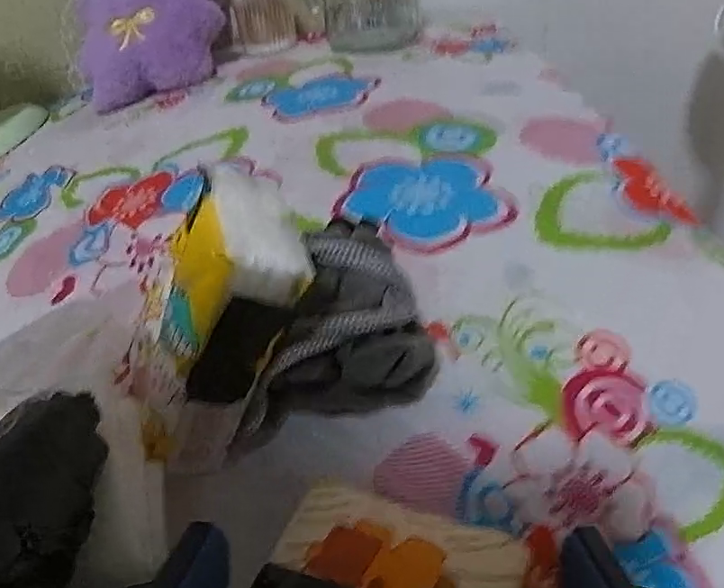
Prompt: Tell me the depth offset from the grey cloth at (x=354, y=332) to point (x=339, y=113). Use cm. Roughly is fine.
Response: 20

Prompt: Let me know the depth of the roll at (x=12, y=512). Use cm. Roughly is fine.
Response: 9

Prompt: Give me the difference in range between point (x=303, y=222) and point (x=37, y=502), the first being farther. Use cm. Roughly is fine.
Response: 15

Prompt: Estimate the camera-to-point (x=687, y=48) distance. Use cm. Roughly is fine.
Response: 58

